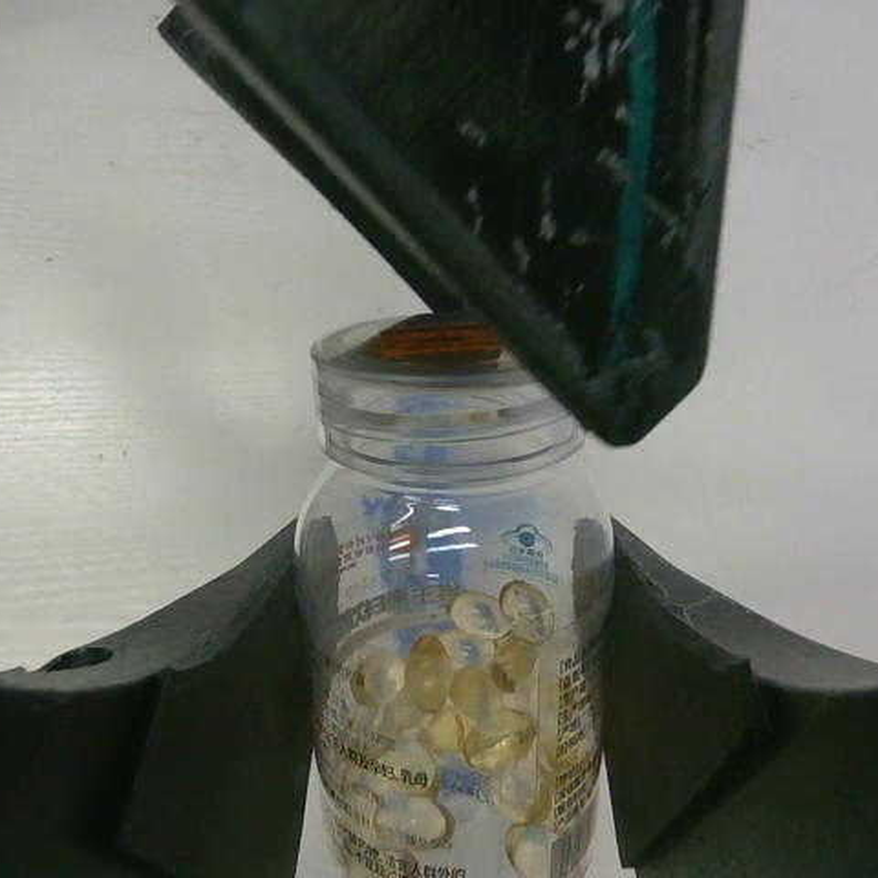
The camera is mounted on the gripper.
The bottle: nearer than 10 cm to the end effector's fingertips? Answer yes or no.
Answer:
yes
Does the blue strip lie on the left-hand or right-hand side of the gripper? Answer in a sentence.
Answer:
To center on the blue strip, the arm must translate right.
